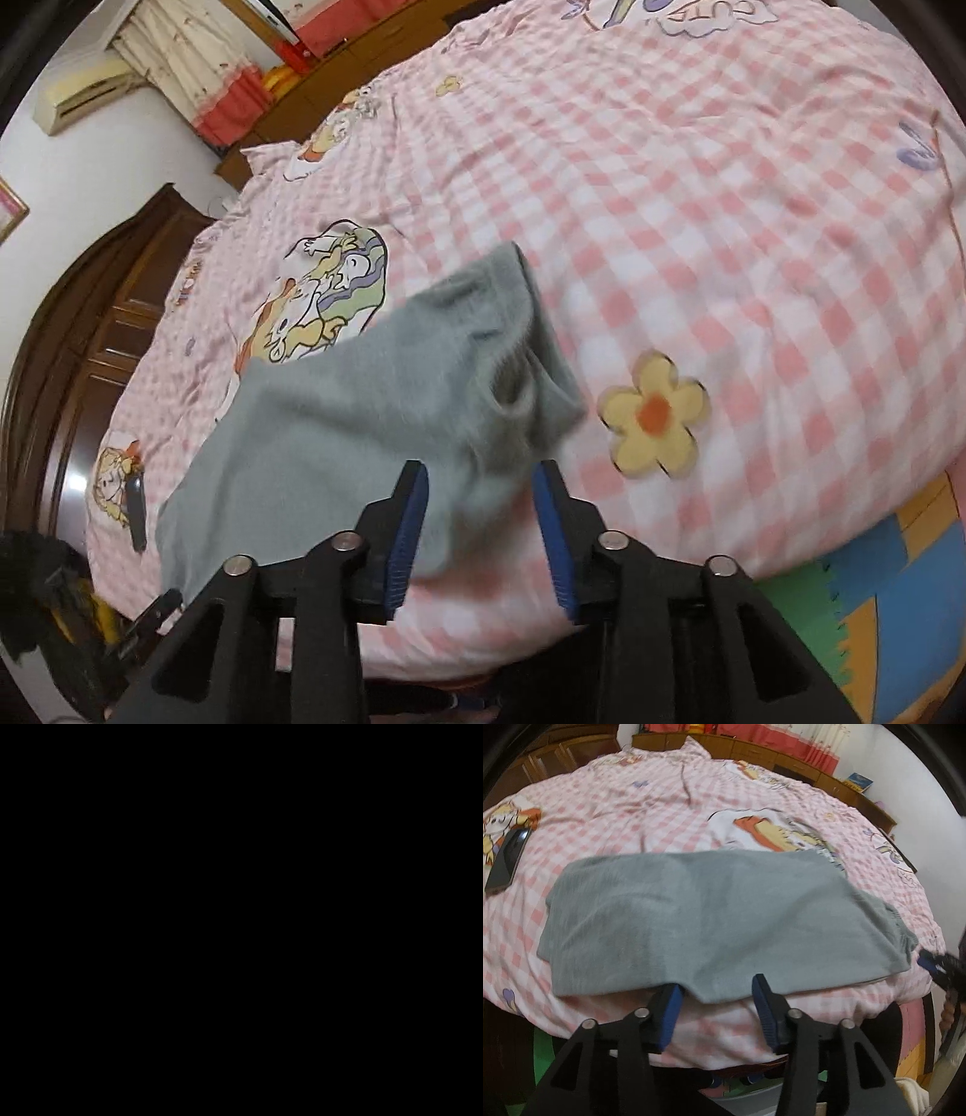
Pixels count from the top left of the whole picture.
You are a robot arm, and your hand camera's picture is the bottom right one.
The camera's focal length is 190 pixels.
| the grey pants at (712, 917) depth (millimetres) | 183 |
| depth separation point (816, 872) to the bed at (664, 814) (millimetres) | 79 |
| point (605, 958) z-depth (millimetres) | 143 |
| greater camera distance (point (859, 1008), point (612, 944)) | point (859, 1008) |
